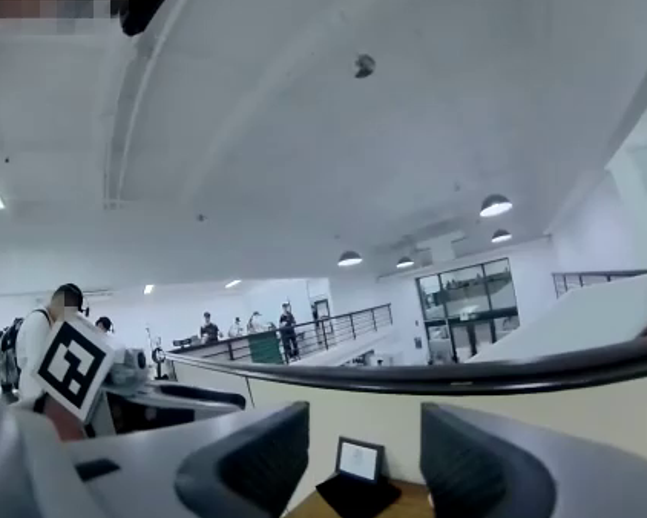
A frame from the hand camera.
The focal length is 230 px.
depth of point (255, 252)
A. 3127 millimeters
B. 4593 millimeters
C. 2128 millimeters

B

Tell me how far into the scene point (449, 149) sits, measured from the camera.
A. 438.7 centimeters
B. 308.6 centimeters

B

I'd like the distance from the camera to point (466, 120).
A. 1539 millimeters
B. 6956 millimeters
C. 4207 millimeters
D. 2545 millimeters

D

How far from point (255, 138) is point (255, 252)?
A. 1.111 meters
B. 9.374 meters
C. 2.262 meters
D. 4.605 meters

C

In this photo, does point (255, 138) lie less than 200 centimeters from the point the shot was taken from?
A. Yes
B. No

B

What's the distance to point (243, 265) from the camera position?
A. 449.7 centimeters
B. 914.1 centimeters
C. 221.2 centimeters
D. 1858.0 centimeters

A

